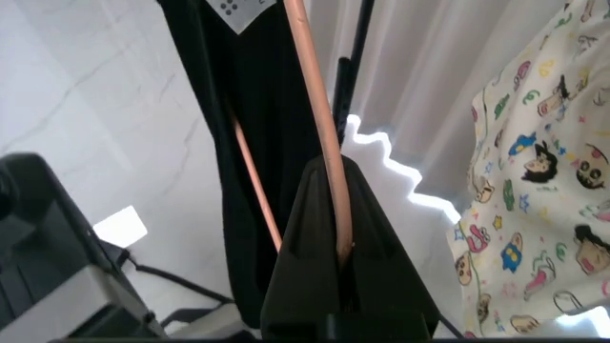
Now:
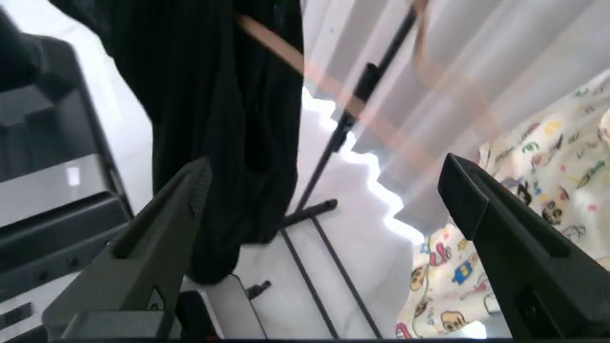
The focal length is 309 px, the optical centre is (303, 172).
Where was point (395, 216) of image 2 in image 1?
[416, 191]
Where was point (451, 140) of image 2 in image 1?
[453, 97]
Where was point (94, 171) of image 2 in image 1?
[93, 285]
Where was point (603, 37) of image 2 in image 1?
out of view
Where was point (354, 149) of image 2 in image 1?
[360, 131]
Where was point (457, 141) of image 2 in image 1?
[461, 96]
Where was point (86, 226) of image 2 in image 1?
out of view
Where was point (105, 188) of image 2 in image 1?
[108, 299]
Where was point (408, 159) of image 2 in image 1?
[416, 128]
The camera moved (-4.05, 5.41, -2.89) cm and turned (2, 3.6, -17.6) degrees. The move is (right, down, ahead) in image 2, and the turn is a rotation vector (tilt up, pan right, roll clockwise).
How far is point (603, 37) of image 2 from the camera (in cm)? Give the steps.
Match in image 1: out of view, so can't triangulate
Estimated depth ~ 71.3 cm
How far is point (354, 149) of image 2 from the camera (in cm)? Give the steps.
Match in image 1: (360, 131)
Lens distortion: small
Corrected for the turn = (360, 131) rotated by (-2, -3.6, 17.6) degrees = (348, 158)
Shift in y = 158 - 149 = 9 px, too small to triangulate
Estimated depth ~ 150.0 cm
